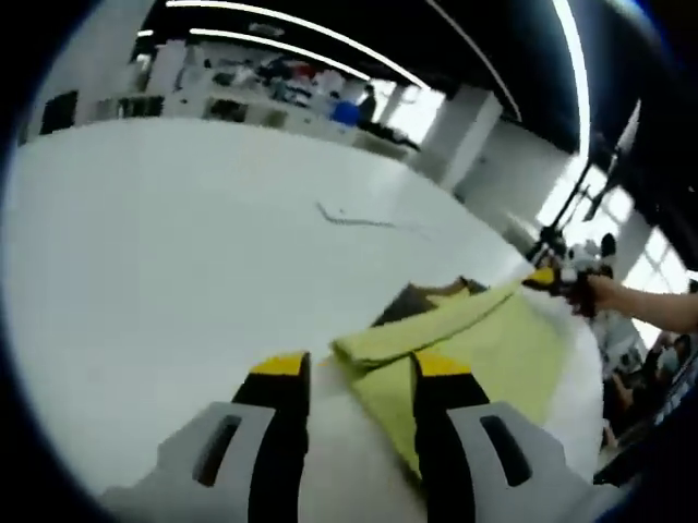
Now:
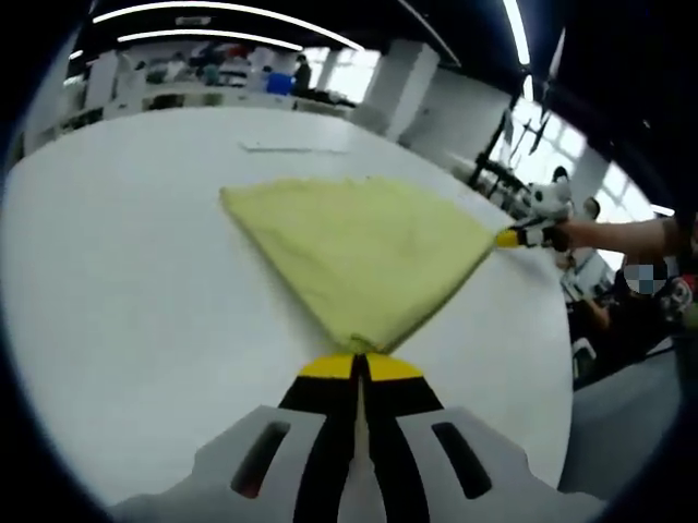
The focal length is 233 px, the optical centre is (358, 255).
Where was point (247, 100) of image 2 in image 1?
[312, 125]
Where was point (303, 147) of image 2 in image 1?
[387, 220]
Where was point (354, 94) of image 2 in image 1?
[416, 134]
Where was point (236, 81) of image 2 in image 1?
[300, 98]
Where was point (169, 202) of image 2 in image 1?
[233, 316]
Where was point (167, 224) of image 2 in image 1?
[236, 367]
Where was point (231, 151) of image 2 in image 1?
[308, 219]
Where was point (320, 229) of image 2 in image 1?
hidden
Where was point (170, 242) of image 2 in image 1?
hidden
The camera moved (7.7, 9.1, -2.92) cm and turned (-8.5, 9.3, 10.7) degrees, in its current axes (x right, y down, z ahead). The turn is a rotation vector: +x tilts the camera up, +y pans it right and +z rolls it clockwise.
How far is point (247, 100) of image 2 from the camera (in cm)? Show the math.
Match in image 1: (312, 125)
Lens distortion: too large to triangulate
Depth by eye ≈ 160.7 cm
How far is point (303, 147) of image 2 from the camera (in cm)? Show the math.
Match in image 1: (387, 220)
Lens distortion: too large to triangulate
Depth by eye ≈ 41.1 cm
